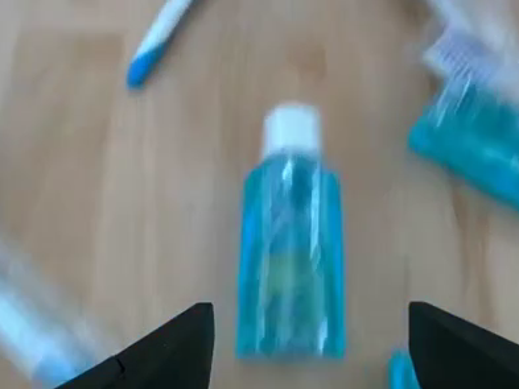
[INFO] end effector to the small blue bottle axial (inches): 1.3
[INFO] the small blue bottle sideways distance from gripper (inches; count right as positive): -0.1
